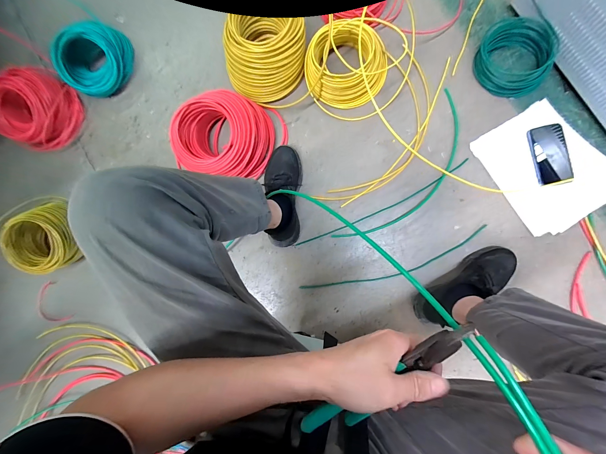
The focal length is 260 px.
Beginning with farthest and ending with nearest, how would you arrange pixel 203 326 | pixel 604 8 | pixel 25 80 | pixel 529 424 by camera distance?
pixel 25 80 > pixel 604 8 > pixel 203 326 > pixel 529 424

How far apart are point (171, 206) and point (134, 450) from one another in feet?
0.739

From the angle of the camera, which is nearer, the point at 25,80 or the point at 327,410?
the point at 327,410

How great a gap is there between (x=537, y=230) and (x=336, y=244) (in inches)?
20.55

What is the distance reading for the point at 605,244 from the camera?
2.089 feet

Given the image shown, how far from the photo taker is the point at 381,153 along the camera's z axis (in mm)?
730

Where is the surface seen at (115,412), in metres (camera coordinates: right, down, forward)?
(-0.162, 0.160, 0.221)

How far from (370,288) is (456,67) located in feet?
2.152

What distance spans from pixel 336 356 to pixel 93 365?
0.907 metres

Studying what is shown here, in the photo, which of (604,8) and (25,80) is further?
(25,80)

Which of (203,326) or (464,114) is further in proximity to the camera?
(464,114)

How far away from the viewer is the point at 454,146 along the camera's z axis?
706mm

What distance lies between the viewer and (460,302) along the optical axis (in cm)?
56.6

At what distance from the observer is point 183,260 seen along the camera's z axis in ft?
0.949

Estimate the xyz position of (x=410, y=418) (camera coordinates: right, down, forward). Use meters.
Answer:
(0.146, 0.260, 0.346)

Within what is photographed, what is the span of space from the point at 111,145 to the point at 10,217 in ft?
1.085

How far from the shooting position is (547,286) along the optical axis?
2.160 ft

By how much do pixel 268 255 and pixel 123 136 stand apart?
62.6cm

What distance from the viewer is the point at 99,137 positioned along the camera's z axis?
85.2 centimetres

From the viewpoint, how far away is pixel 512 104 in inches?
27.28

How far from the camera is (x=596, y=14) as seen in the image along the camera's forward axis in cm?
54.1

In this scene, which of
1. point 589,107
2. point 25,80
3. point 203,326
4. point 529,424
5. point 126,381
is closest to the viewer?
point 529,424

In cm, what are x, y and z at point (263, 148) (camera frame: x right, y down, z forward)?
(-11.2, -22.5, 73.3)
